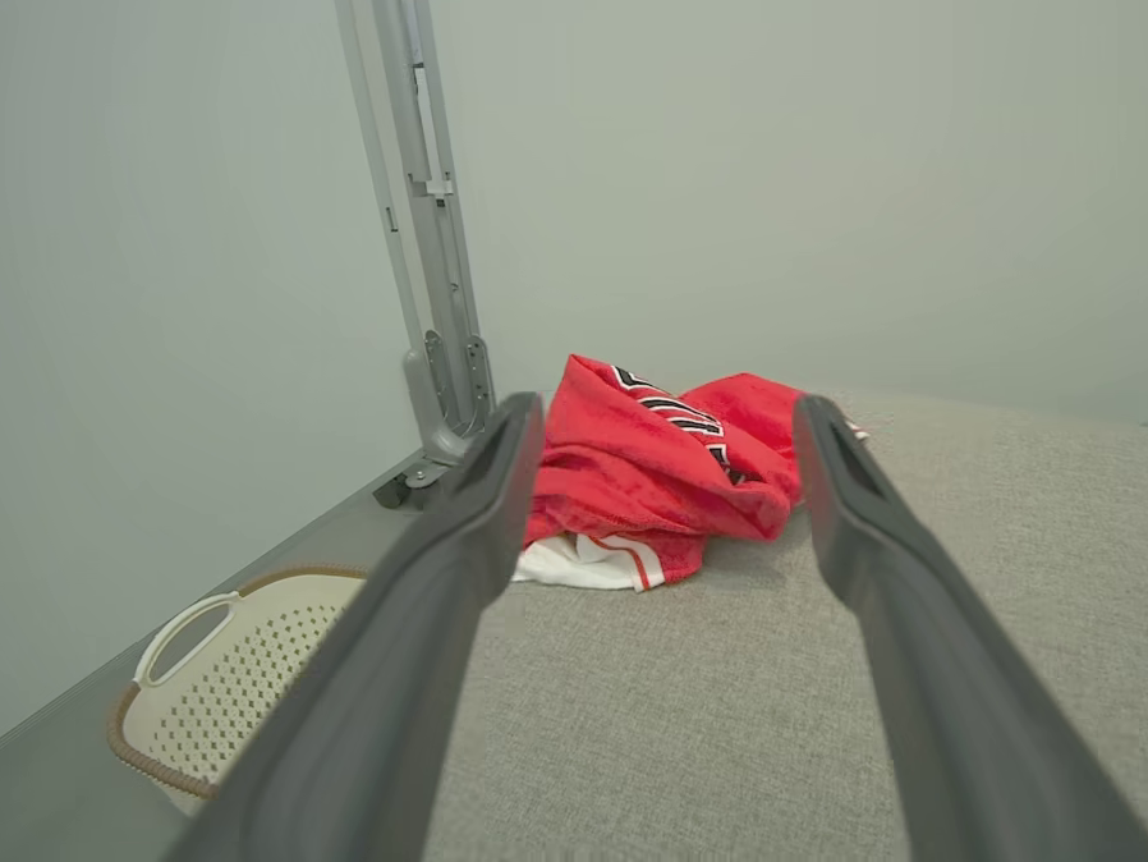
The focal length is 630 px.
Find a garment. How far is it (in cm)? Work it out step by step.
Location: (661, 471)
Edges: (653, 587), (673, 395)
Apparent span = √((673 - 653)² + (587 - 395)²) = 193 px
Physical span ≈ 10.7 cm
Distance = focal length × physical span / apparent span = 630 × 10.7 / 193 = 34.9 cm
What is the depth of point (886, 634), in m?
0.072
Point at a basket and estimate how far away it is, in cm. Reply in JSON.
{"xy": [240, 683], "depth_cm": 64.2}
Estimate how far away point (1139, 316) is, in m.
0.679
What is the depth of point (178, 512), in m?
0.705
